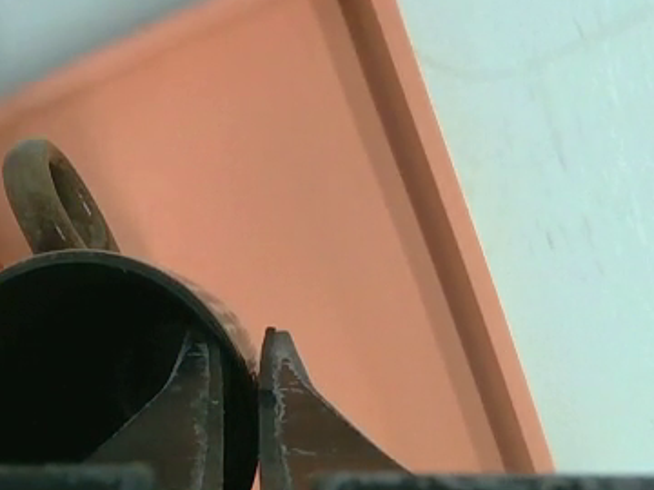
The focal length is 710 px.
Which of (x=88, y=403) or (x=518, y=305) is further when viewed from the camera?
(x=518, y=305)

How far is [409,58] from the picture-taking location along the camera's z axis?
23.5 cm

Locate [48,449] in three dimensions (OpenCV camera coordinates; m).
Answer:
(-0.065, 0.048, 0.158)

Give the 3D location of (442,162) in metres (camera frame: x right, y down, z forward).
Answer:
(0.038, -0.028, 0.243)

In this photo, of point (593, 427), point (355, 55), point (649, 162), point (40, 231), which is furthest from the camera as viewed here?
point (593, 427)

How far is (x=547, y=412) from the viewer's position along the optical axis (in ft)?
1.000

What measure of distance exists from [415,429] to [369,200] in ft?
0.313

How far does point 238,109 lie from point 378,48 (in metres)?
0.055

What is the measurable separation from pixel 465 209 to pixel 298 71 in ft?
0.252

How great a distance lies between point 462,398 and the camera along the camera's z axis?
28.6cm

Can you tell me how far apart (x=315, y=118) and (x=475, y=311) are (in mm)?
91

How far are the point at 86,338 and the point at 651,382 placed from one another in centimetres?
23.4

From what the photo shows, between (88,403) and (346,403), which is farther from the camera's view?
(346,403)

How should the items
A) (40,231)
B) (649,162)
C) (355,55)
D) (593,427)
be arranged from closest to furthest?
(40,231) → (355,55) → (649,162) → (593,427)

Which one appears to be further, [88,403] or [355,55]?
[355,55]

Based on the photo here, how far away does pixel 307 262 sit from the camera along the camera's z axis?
0.274m

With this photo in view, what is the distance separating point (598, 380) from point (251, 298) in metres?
0.147

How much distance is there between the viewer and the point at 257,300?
277 millimetres

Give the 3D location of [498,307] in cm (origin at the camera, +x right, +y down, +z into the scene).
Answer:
(6.0, 2.2, 25.6)

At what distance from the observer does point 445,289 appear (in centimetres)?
27.4

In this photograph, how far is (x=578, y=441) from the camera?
308 mm

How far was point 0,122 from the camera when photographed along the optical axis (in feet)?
0.788

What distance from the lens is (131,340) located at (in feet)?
0.607
